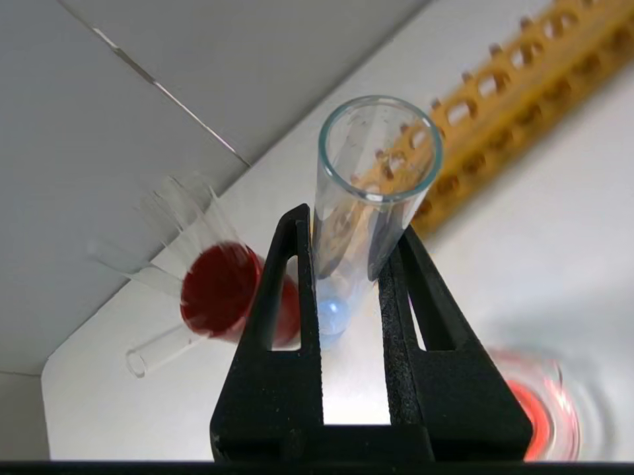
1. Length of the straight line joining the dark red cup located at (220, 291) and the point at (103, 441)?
Between the dark red cup located at (220, 291) and the point at (103, 441), the distance is 24.2 centimetres.
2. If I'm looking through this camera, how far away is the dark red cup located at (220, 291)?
Relative to the camera, the dark red cup located at (220, 291) sits at a depth of 38.3 centimetres.
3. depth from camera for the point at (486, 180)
In camera coordinates, the point at (486, 180) has a depth of 36.6 centimetres.
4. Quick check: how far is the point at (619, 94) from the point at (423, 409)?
The point at (619, 94) and the point at (423, 409) sit about 38.8 centimetres from each other.
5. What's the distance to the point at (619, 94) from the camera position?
The distance from the camera to the point at (619, 94) comes out to 35.0 centimetres.
